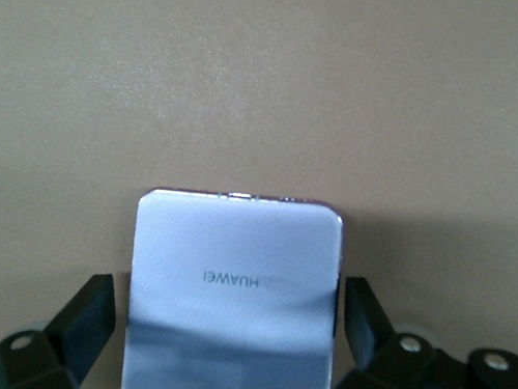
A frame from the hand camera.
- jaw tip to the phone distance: 2.6cm
